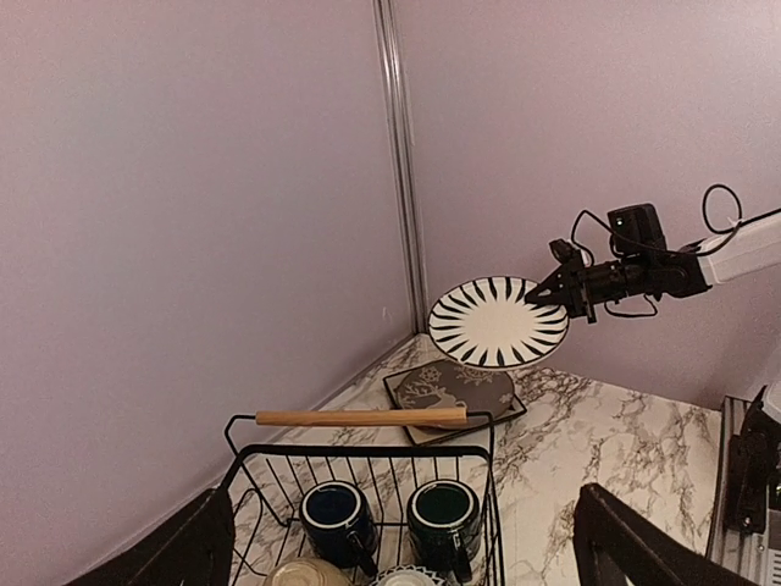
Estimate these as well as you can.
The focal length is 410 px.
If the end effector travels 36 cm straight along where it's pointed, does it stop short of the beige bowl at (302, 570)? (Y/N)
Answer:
N
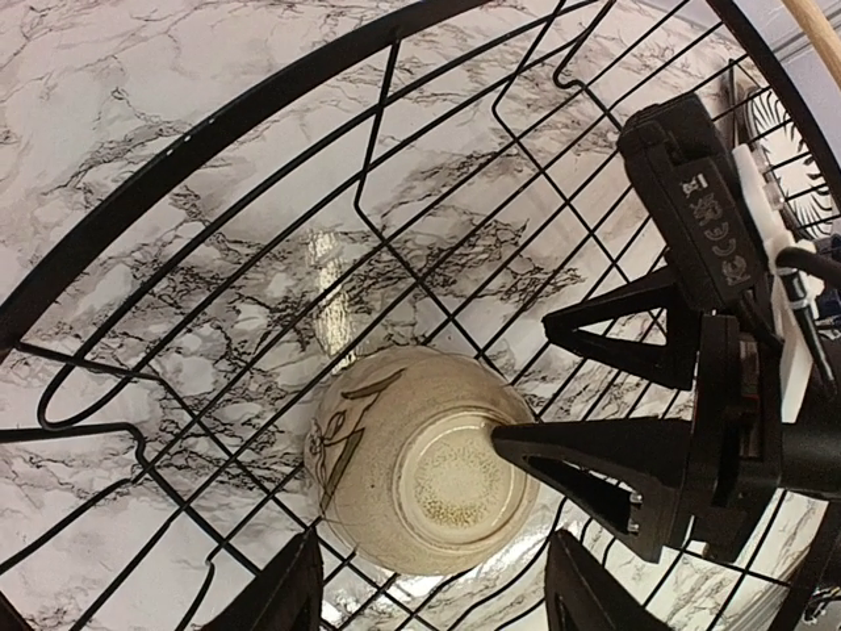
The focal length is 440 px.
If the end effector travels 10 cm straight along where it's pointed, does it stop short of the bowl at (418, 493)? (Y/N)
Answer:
N
